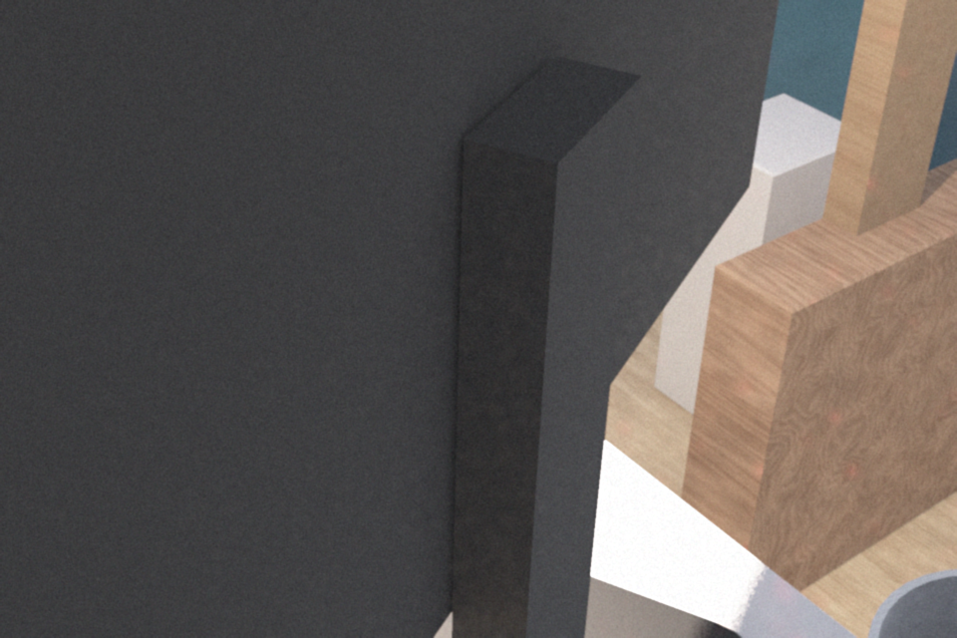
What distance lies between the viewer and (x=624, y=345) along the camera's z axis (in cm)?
53.8

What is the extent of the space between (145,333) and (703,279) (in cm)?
188.8

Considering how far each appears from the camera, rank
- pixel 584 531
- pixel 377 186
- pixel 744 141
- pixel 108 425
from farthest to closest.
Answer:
pixel 744 141 > pixel 584 531 > pixel 377 186 > pixel 108 425

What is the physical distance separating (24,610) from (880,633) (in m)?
0.307

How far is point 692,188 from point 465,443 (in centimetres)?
21.2

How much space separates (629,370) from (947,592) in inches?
72.66

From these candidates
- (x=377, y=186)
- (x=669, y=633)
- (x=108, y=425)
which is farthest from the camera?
(x=669, y=633)

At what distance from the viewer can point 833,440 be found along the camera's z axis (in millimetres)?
1758

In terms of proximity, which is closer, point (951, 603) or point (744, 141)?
point (951, 603)

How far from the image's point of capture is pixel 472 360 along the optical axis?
14.83 inches

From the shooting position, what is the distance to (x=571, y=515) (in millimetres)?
433

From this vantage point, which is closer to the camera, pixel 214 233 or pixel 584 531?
pixel 214 233

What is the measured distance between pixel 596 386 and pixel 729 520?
4.577 feet

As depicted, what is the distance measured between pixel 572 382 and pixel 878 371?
1431 millimetres

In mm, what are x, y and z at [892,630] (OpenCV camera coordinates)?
(138, 104, 469)

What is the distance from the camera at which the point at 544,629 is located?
17.42 inches

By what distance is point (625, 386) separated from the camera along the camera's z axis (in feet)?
7.478

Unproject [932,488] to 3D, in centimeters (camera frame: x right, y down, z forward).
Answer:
(65.3, 24.5, 202.7)

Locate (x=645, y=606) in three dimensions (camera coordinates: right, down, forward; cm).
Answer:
(6.9, 11.9, 58.3)

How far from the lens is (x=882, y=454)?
1.867 meters

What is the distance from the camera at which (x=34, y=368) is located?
0.219 metres

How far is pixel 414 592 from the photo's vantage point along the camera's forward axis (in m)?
0.403

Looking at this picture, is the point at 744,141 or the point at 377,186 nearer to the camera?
the point at 377,186
